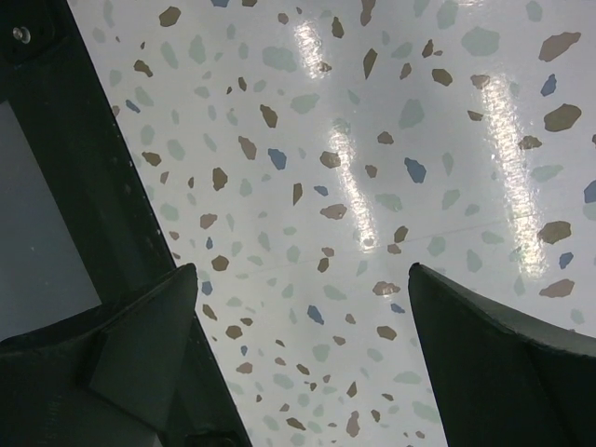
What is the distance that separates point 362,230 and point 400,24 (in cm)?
14.0

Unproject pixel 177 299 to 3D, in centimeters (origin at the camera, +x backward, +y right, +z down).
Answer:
(-12.6, -4.4, 2.4)

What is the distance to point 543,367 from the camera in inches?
2.60

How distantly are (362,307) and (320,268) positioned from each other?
46 mm

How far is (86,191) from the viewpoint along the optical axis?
1.161 ft

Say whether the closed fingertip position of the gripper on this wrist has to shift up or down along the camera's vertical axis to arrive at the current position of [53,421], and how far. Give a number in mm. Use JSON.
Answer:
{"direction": "down", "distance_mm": 17}

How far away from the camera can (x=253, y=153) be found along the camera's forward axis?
28.9 centimetres

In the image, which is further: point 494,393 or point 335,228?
point 335,228

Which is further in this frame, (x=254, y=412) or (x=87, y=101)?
(x=254, y=412)

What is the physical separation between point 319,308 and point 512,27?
23.6 centimetres

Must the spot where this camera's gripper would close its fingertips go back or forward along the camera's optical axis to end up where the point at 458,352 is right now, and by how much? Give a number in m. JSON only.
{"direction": "back", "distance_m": 0.047}

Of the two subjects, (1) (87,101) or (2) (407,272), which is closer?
(2) (407,272)

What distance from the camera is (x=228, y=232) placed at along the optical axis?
31.9cm

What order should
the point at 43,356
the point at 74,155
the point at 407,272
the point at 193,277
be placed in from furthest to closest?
the point at 74,155, the point at 407,272, the point at 193,277, the point at 43,356

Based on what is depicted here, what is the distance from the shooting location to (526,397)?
71 mm

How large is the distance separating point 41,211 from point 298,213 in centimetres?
28.9

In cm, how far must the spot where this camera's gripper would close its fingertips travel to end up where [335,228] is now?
13.8

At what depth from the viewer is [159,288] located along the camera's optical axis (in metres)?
0.114

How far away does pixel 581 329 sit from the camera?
246 millimetres

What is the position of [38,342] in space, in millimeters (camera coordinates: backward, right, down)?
(-72, -53, 22)

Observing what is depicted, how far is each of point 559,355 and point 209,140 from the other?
0.924 ft

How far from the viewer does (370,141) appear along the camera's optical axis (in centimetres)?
25.6

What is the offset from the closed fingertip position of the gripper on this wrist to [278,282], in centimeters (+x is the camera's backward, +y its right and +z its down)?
(-16.8, -2.2, 2.8)

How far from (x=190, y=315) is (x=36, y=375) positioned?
81mm

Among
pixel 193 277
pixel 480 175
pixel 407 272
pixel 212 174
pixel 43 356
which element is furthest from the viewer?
pixel 212 174

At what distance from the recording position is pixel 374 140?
0.255 m

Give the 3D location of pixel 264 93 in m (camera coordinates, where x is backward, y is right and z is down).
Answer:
(-0.271, -0.030, -0.101)
